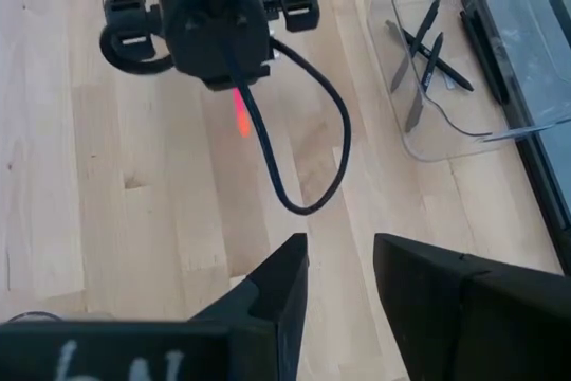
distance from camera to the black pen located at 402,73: 45.3 cm.
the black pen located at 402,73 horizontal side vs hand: Right.
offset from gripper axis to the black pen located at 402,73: Right 11.8 cm, up 4.2 cm.
